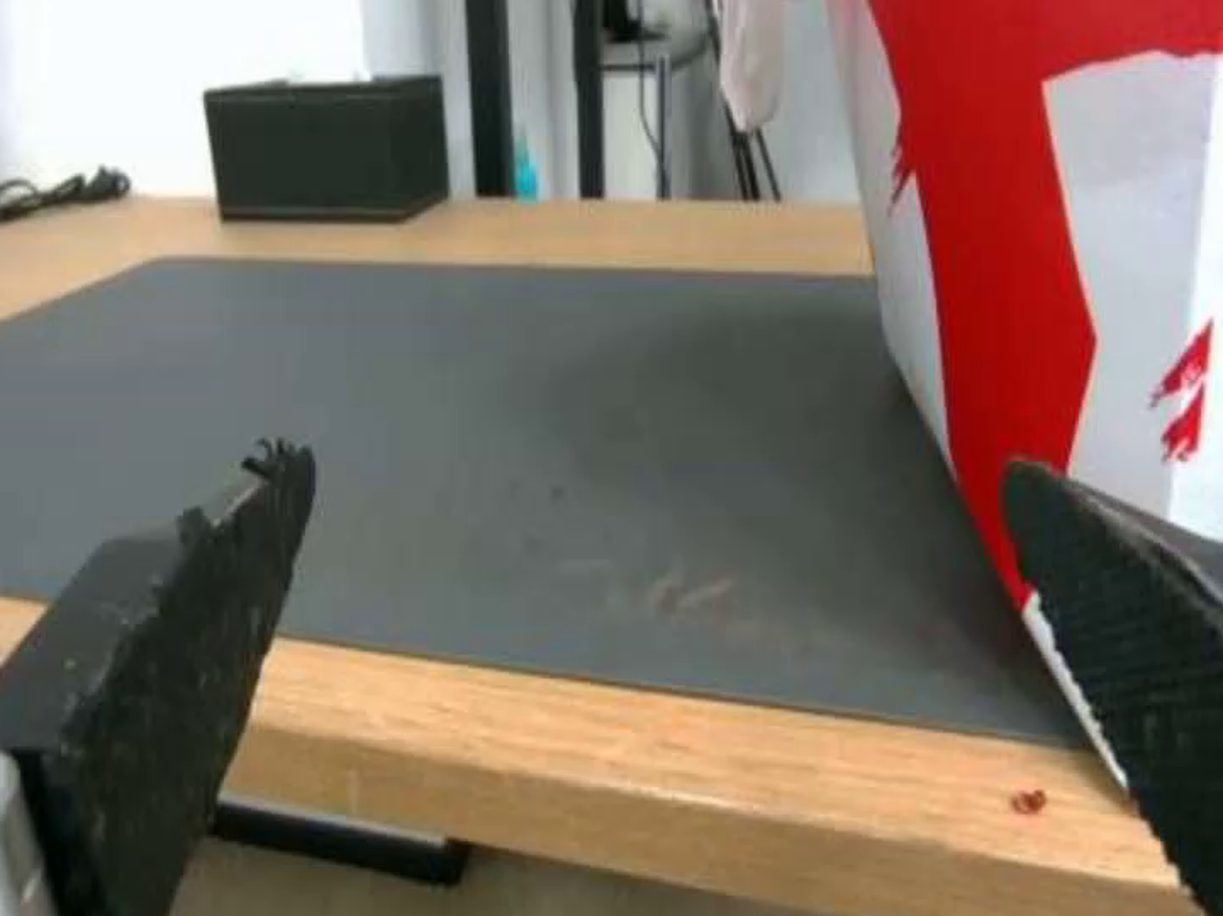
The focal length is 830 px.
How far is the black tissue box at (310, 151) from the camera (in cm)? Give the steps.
Actual span ≈ 22.7 cm
Edges: (213, 155), (445, 146)
Span in pixels = √((445 - 213)² + (155 - 146)²) = 232 px
Depth = focal length · actual span / span in pixels = 830 · 22.7 / 232 = 81.2 cm
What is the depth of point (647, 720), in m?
0.26
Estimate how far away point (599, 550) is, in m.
0.32
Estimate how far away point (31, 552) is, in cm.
33.7
